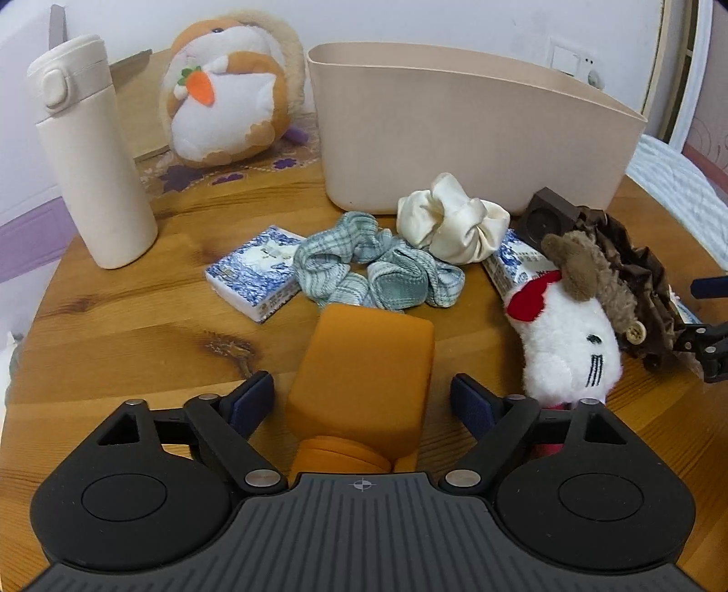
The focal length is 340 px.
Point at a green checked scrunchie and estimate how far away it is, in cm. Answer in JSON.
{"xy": [405, 276], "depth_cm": 16.9}
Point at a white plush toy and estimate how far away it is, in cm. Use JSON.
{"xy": [569, 344], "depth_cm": 12.8}
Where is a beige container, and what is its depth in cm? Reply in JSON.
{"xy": [405, 114], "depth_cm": 18.5}
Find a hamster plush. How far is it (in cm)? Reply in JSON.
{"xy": [228, 99], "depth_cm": 25.7}
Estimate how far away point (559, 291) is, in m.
0.148
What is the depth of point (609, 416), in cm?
7.6
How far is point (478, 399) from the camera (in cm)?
11.2
